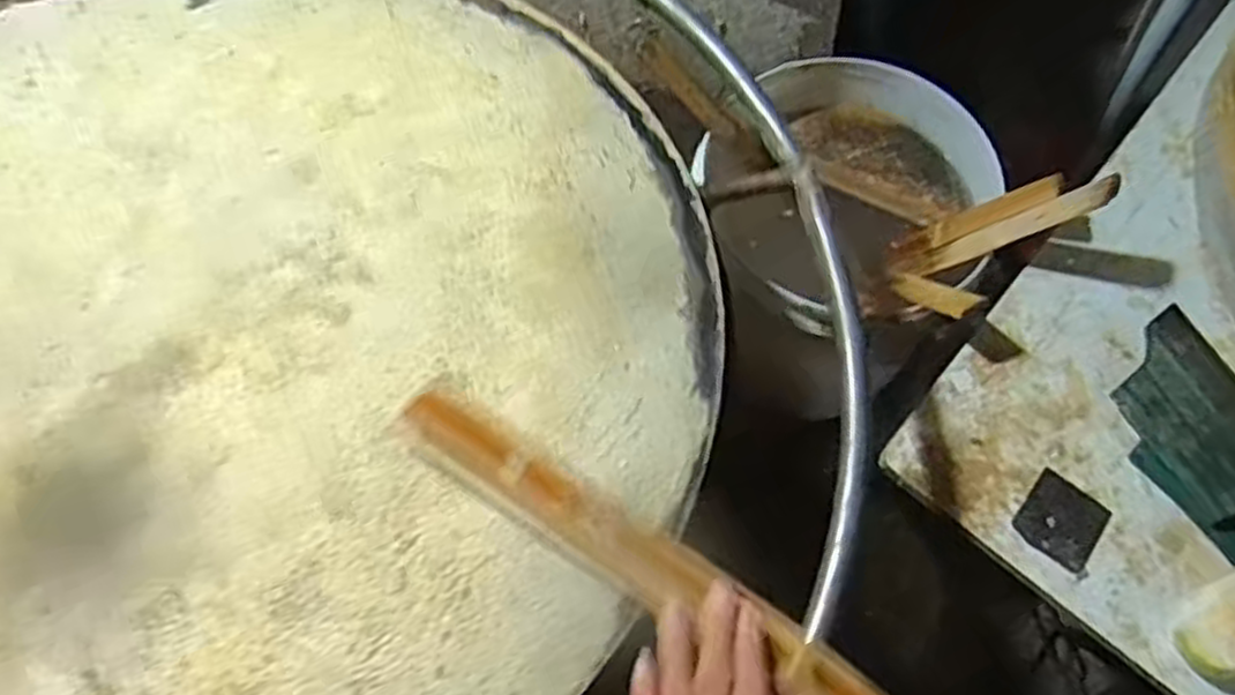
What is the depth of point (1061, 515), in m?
0.697
